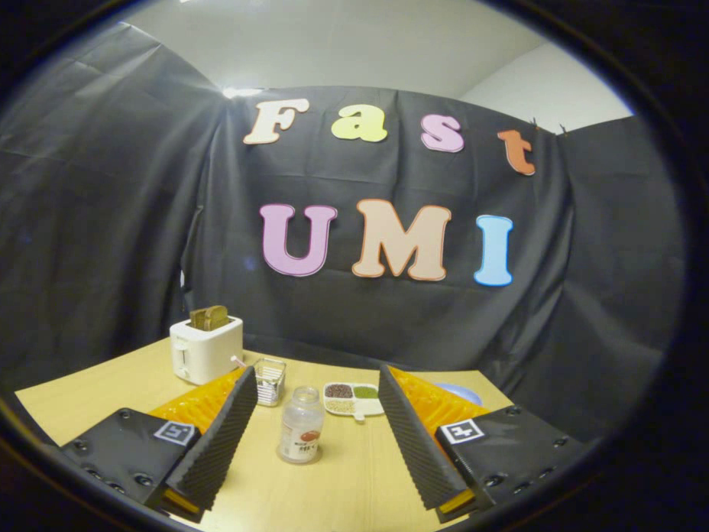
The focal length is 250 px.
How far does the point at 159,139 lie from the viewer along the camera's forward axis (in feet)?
2.168

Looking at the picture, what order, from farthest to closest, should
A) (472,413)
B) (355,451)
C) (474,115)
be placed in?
(474,115), (355,451), (472,413)

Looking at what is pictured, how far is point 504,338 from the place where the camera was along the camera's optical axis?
767 millimetres

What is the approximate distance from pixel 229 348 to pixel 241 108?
133.0cm

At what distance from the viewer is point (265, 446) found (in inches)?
12.19

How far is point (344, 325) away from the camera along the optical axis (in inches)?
34.17

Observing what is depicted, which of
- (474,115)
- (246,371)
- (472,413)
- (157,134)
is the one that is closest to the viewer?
(472,413)

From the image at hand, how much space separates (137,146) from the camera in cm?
56.8

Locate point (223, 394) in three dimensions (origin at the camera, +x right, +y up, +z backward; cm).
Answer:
(-6.1, -7.1, -9.3)

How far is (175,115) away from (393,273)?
1.232 m

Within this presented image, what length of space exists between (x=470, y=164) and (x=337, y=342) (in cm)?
95.5

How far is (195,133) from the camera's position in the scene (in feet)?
2.760

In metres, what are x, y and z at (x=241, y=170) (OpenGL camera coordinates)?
(-0.488, 0.490, -0.953)

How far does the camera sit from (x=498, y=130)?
2.839 feet

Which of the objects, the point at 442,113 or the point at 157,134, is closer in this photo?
the point at 157,134

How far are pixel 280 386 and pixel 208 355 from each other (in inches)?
7.25

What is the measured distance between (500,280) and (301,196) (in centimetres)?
82.9

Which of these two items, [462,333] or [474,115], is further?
[474,115]

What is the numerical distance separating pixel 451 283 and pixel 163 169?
1229 mm

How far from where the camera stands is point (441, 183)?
2.861ft

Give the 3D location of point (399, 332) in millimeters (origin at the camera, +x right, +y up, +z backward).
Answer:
(161, -263, -843)

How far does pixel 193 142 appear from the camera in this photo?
33.38 inches
